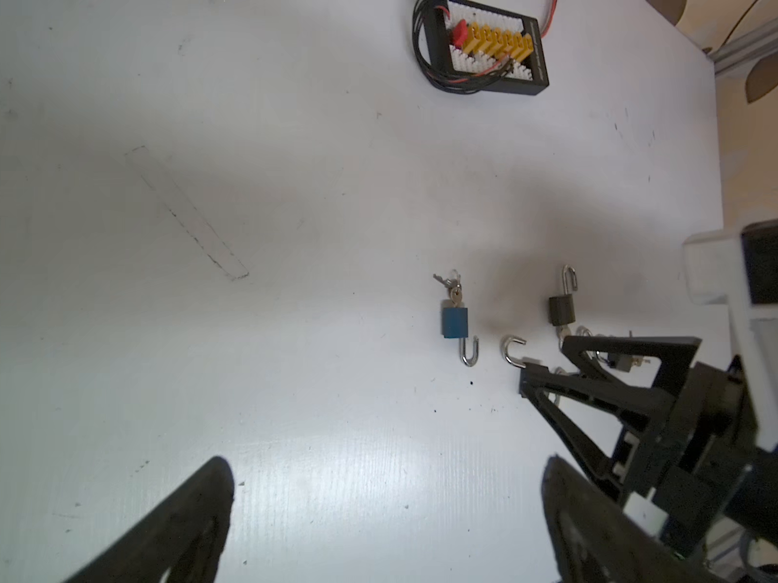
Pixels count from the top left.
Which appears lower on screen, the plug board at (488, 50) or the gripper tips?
the gripper tips
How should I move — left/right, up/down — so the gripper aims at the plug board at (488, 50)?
97 millimetres to the right and 140 millimetres up
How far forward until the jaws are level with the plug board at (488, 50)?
301 millimetres
